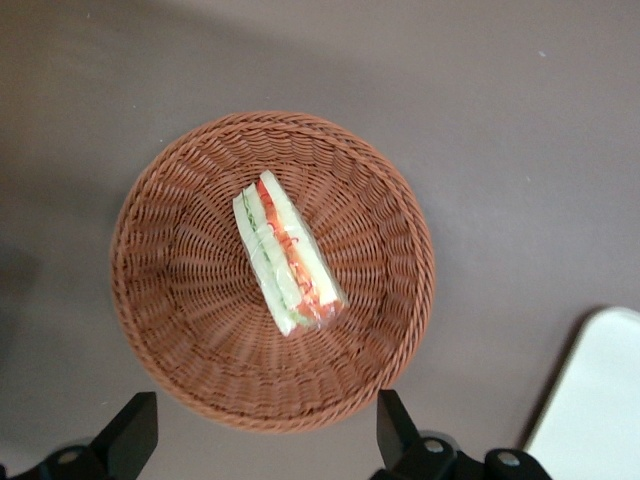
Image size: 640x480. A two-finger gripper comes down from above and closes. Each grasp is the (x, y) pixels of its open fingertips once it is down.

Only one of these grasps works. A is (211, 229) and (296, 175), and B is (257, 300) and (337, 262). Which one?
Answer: B

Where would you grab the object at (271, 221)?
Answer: [[248, 307], [340, 241]]

